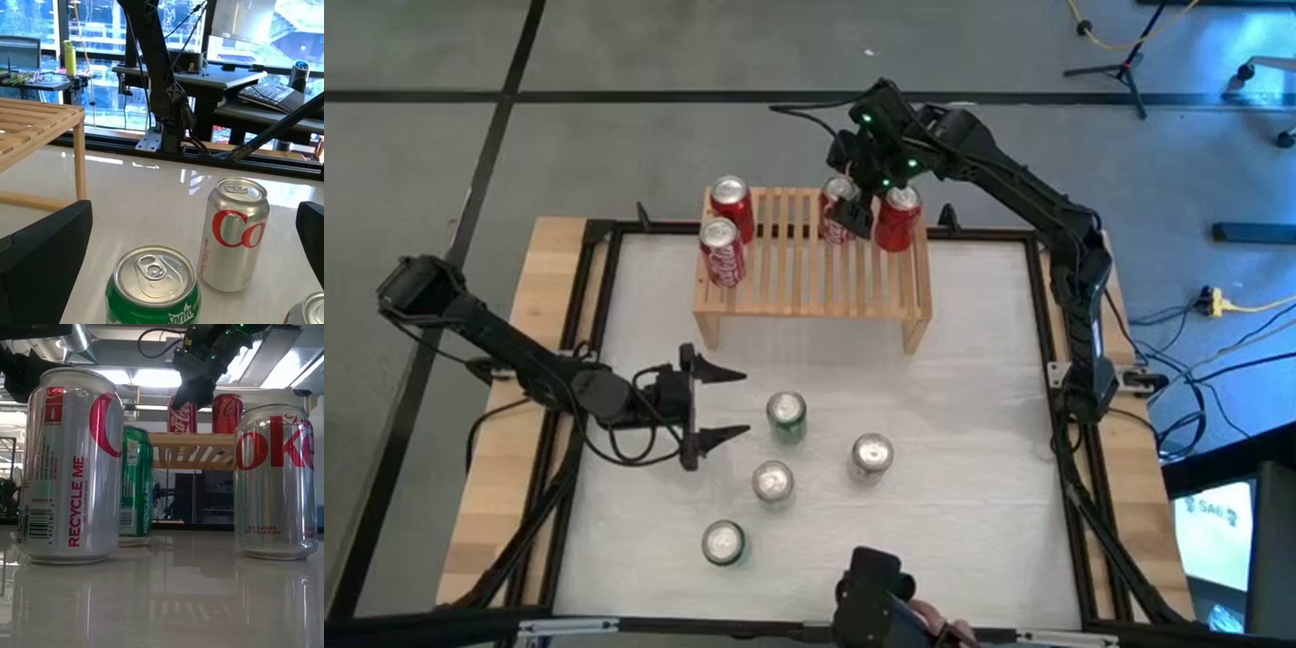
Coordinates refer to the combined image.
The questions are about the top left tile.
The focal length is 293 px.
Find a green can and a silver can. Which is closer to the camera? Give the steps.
Green can: at (155, 288), depth: about 18.1 cm
Silver can: at (236, 235), depth: about 29.7 cm
Depths: 18.1 < 29.7
Closer to the camera: green can
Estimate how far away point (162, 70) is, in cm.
57.8
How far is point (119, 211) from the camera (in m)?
0.476
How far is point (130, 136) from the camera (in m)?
0.777
